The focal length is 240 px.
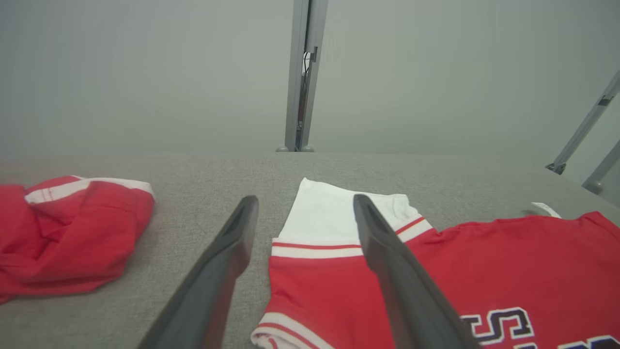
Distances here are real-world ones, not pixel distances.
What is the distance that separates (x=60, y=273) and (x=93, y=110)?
0.590m

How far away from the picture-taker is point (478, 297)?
0.192m

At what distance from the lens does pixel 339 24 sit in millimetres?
548

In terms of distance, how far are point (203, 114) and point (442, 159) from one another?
56.0 cm

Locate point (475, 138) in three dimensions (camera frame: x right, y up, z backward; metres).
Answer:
(0.553, 0.157, -0.780)

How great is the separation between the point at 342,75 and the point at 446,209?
0.459 meters

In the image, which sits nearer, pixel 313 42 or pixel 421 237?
pixel 421 237

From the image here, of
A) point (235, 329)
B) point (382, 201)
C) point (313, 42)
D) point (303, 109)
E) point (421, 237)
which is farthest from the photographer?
point (303, 109)

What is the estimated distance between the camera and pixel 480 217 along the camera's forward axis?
284mm

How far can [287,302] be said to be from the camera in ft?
0.551

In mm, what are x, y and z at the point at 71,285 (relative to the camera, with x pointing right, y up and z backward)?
(-164, -69, -156)

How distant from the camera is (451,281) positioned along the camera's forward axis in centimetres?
20.1

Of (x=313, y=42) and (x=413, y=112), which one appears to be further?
(x=413, y=112)

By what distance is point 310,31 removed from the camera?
0.547 meters

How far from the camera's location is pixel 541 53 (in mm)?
640

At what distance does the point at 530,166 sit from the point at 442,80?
318mm

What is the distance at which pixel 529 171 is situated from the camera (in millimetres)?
451
